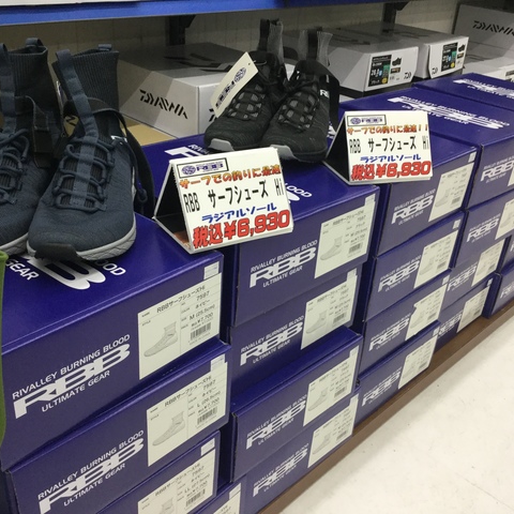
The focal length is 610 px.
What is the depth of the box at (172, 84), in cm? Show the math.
Opposite edges: (119, 53), (242, 53)
True size across the line of sight ≈ 27.1 cm
Apparent size = 242 - 119 = 123 px
Distance from the camera = focal length × true size / apparent size = 610 × 27.1 / 123 = 134.4 cm
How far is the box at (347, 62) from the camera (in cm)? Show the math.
Opposite edges: (284, 44), (416, 70)
True size across the line of sight ≈ 36.9 cm
Apparent size = √((416 - 284)² + (70 - 44)²) = 135 px
Distance from the camera = focal length × true size / apparent size = 610 × 36.9 / 135 = 166.7 cm
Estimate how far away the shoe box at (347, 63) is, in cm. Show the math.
Opposite edges: (283, 42), (416, 67)
True size across the line of sight ≈ 37.3 cm
Apparent size = √((416 - 283)² + (67 - 42)²) = 135 px
Distance from the camera = focal length × true size / apparent size = 610 × 37.3 / 135 = 168.5 cm
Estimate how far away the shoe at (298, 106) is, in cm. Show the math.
Opposite edges: (331, 34), (286, 159)
True size across the line of sight ≈ 24.2 cm
Apparent size = √((331 - 286)² + (159 - 34)²) = 133 px
Distance from the camera = focal length × true size / apparent size = 610 × 24.2 / 133 = 111.0 cm
